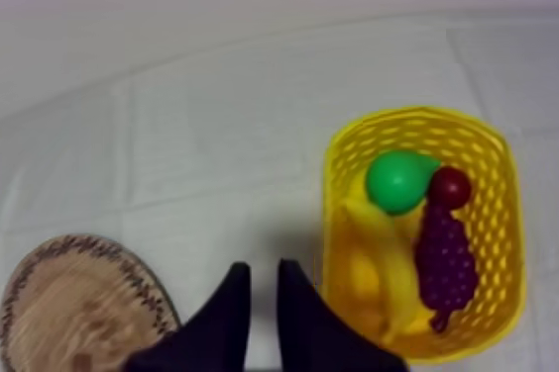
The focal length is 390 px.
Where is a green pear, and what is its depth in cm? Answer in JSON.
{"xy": [397, 180], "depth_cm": 36.6}
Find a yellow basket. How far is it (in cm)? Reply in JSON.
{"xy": [503, 198], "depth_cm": 32.7}
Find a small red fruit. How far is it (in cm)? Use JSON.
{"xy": [449, 186], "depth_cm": 36.5}
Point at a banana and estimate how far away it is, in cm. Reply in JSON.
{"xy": [399, 269], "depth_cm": 37.5}
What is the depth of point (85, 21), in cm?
41.7
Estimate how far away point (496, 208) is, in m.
0.334
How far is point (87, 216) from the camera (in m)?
0.459
